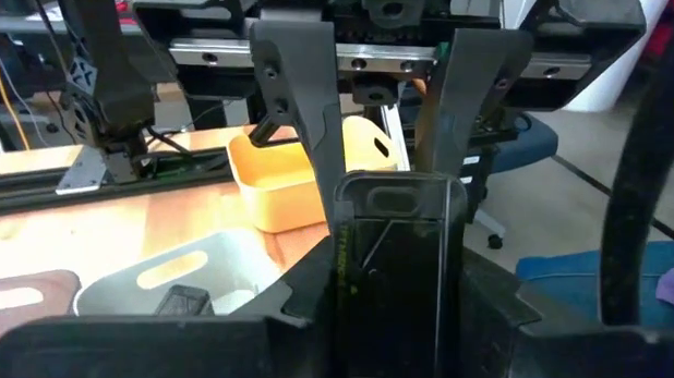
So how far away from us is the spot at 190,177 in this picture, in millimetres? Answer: Approximately 507 mm
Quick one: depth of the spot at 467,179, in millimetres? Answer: Approximately 652 mm
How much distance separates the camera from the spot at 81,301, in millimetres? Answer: Approximately 262 mm
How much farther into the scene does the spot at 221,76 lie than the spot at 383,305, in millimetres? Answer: Approximately 88 mm
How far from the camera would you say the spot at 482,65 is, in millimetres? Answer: Approximately 121 mm
